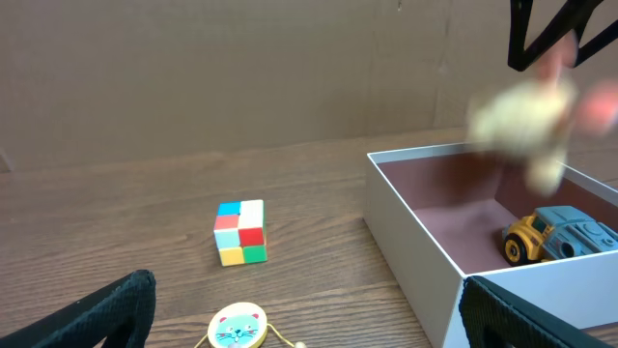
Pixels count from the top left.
fingertip-to-cube at pixel (238, 221) lateral offset - Left by 73 millimetres
tool tip to the cube at pixel (238, 221) along axis - 199 millimetres
the box at pixel (447, 194) forward offset from fingertips along the tool axis - 289 millimetres
the box at pixel (447, 194) offset left or right of the gripper - Right by 181 millimetres
